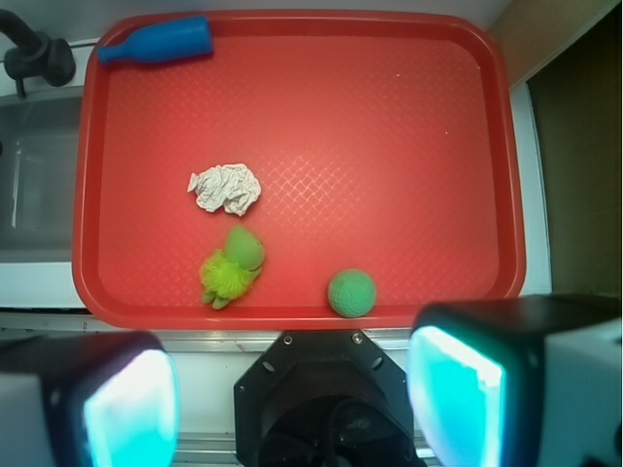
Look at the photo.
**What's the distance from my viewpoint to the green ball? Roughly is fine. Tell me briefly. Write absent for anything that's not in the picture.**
27 centimetres or so.

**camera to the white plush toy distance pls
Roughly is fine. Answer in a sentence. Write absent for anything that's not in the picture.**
absent

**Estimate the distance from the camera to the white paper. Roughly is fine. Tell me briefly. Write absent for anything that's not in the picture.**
Around 29 centimetres.

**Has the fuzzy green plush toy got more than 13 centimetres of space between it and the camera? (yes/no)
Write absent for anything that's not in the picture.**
yes

